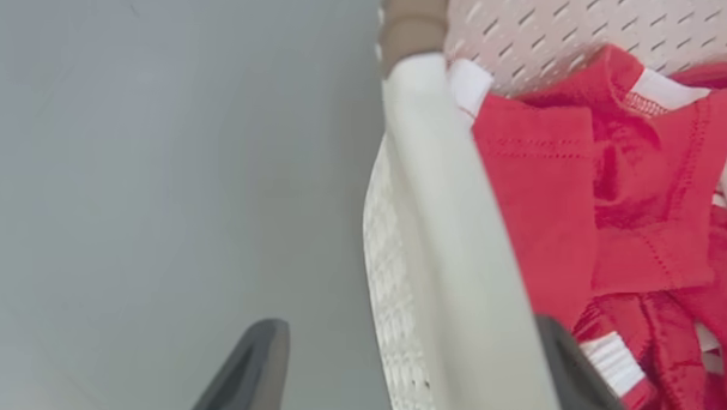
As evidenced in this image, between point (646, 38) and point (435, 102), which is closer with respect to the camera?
point (435, 102)

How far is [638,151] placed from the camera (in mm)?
195

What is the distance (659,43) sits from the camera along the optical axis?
209 mm

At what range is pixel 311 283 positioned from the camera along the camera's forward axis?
0.670ft

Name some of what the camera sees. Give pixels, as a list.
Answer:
- handle (446, 288)

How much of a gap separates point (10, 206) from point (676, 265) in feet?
0.681

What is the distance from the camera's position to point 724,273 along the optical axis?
0.200 metres

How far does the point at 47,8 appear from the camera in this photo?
20.1 centimetres

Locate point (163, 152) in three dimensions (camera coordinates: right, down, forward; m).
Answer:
(-0.064, -0.016, 0.200)

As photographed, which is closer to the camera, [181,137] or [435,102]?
[435,102]

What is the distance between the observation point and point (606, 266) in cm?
17.9

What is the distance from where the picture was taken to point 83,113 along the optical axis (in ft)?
0.643

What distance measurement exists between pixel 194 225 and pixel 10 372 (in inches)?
2.68

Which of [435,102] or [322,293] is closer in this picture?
[435,102]

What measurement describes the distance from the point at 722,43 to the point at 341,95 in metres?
0.145

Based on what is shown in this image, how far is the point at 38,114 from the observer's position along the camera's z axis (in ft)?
0.630

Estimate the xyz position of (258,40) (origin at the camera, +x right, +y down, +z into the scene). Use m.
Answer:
(-0.036, -0.057, 0.219)

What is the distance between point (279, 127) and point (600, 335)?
129 millimetres
